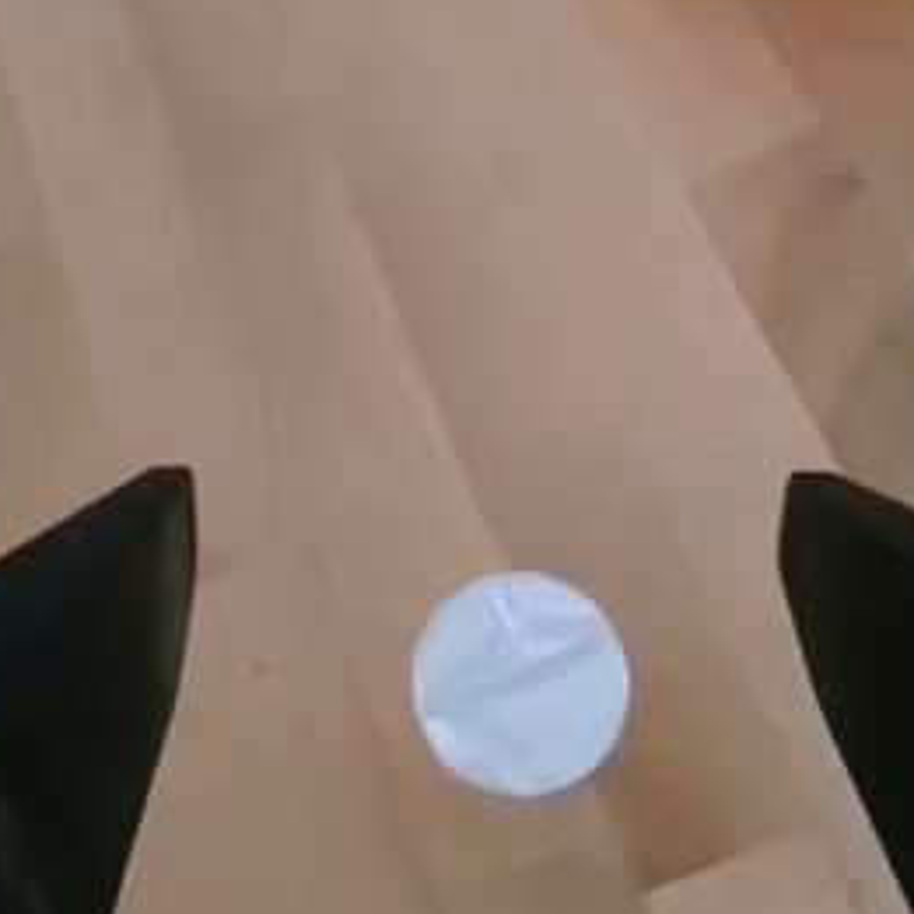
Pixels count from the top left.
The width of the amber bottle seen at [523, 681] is 4.4 cm.
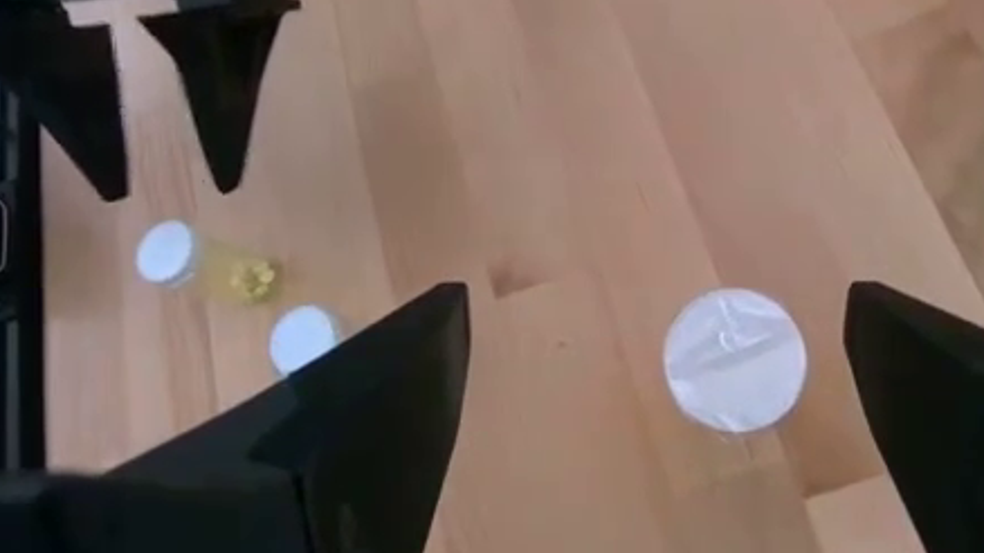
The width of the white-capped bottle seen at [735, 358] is 4.5 cm.
